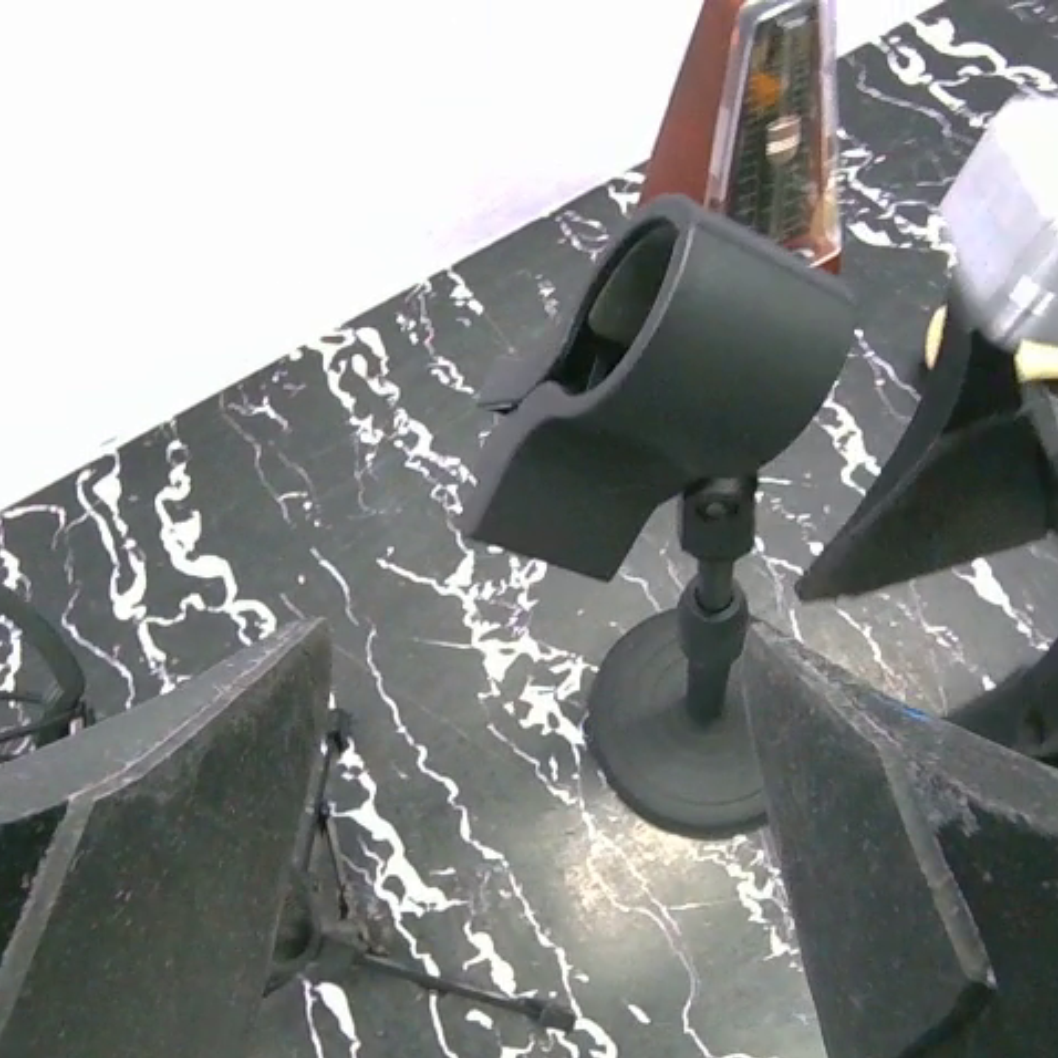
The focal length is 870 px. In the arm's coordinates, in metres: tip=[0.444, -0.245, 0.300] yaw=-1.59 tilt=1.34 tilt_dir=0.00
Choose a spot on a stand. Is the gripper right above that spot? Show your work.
Stand: pixel (667, 720)
Spot straight below the gripper: (587, 849)
Error right in the picture ≈ 0.040 m
Error up in the picture ≈ 0.058 m
Picture right, in the arm's axes = (cos(yaw), sin(yaw)) = (cos(-1.59), sin(-1.59)) = (-0.019, -1.000)
Picture up, in the arm's axes = (-sin(yaw), cos(yaw)) = (1.000, -0.019)
Move = error right × picture right + error up × picture up = 0.040 × (-0.019, -1.000) + 0.058 × (1.000, -0.019) = (0.057, -0.041) m
New position = tip + move = (0.444, -0.245) + (0.057, -0.041) = (0.501, -0.286) m
Length of the move = √(0.057² + (-0.041)²) = 0.070 m
Lined up (within 0.02 m)? 0.070 ≥ 0.02, so no
